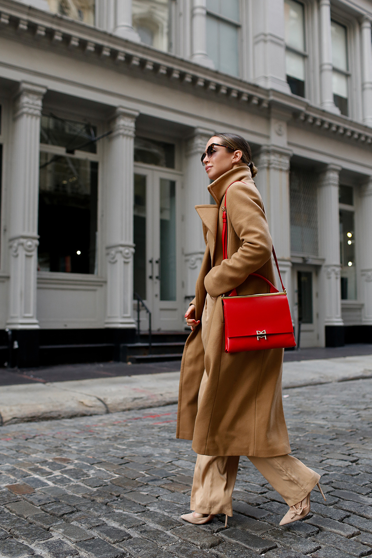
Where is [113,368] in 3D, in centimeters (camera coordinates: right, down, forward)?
(-140, 172, 960)

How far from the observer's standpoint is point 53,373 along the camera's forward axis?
28.9 ft

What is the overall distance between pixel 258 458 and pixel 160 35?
1256 cm

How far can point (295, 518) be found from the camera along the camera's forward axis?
8.32 ft

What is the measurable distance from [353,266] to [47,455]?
15679mm

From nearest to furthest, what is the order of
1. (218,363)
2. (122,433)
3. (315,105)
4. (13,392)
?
1. (218,363)
2. (122,433)
3. (13,392)
4. (315,105)

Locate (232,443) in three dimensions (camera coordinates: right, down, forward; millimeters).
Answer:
(231, 822, 2480)

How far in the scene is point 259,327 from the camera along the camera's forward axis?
97.1 inches

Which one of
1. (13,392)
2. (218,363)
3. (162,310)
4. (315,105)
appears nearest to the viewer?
(218,363)

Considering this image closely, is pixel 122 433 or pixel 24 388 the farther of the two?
pixel 24 388

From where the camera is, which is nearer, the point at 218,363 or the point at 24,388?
the point at 218,363

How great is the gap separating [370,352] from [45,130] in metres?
10.2

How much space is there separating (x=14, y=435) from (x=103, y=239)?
6.90 m

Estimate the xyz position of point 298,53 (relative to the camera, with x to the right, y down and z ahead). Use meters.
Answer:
(3.67, -7.33, 16.14)

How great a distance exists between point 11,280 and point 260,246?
8075 mm

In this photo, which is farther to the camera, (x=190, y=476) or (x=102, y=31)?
(x=102, y=31)

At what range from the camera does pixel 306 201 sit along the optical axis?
640 inches

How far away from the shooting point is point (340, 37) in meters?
17.7

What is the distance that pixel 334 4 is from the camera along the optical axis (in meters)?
16.9

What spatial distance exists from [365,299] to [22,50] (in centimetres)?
1339

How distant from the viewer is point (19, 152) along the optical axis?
9.72 meters

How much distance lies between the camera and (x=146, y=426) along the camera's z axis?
17.8ft

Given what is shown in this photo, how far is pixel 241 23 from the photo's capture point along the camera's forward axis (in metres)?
14.4
